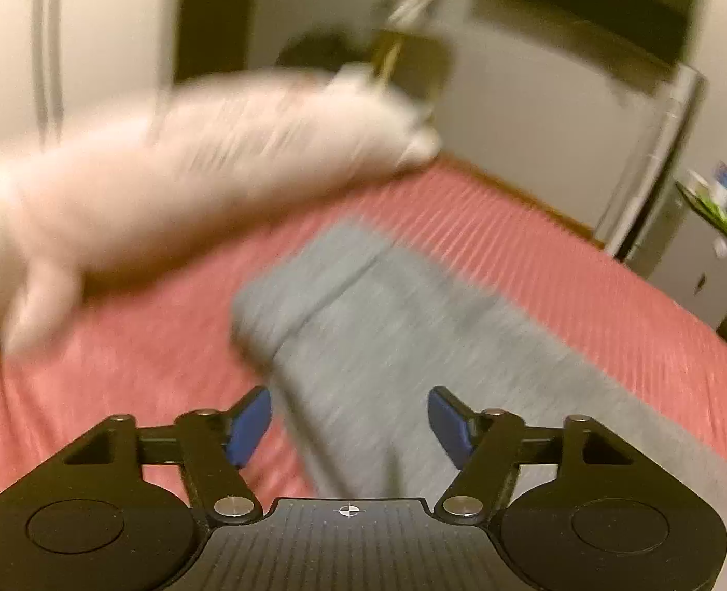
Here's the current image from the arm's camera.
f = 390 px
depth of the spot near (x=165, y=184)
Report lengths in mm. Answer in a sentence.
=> Seen from the camera, the spot near (x=165, y=184) lies at a depth of 233 mm.
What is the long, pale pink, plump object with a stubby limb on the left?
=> A plush toy
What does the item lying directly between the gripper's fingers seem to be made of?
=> Soft fabric
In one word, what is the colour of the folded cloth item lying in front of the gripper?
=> Grey
